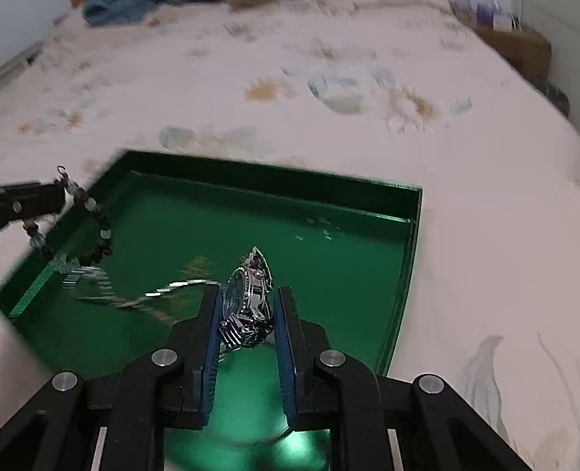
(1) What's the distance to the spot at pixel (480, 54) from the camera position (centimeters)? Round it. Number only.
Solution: 49
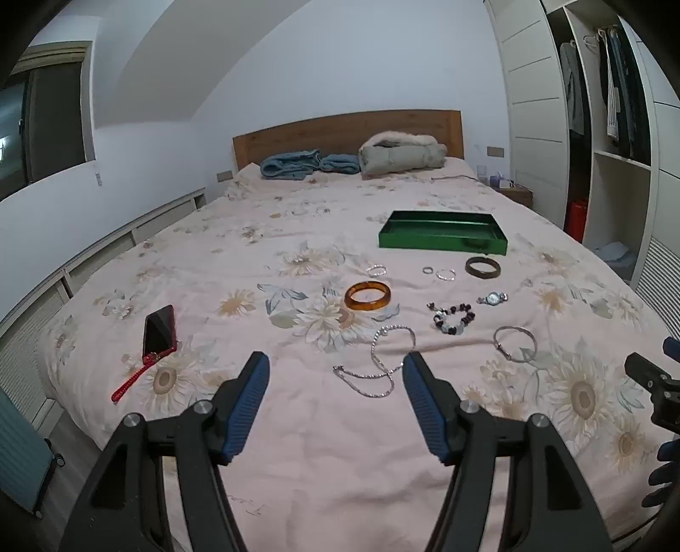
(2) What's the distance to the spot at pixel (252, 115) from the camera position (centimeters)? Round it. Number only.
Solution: 178
